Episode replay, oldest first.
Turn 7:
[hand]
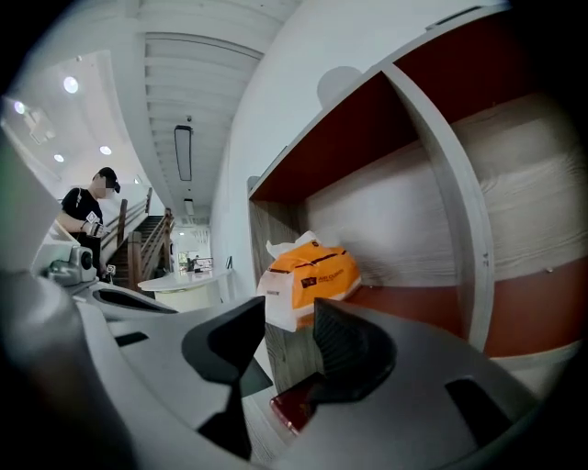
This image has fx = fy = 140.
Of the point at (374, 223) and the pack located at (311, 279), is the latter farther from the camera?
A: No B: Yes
A
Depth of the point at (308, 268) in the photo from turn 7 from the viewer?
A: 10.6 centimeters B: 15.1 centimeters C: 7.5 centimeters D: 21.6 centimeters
B
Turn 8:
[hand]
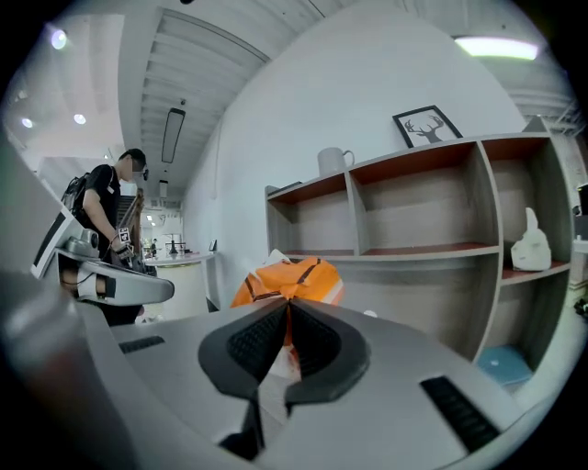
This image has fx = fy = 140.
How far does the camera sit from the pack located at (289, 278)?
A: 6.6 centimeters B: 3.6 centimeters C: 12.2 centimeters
C
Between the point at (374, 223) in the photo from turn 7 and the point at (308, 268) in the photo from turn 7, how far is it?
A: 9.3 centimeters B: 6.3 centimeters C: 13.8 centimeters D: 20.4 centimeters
C
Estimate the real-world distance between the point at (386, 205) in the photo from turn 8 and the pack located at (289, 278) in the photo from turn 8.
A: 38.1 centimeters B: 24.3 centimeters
A
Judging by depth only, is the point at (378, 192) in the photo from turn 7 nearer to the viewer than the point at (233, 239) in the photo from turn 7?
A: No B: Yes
B
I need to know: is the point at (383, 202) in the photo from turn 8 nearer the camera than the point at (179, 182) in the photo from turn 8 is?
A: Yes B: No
A
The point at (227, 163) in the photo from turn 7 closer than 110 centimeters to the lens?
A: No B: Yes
A
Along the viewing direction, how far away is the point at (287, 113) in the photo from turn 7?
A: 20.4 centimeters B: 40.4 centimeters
B
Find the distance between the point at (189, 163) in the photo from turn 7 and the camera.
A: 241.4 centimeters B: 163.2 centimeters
B
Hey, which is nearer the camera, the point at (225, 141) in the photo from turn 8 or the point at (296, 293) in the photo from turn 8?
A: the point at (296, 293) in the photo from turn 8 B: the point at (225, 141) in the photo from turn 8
A
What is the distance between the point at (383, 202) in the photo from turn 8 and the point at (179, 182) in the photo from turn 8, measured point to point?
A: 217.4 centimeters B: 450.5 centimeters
B
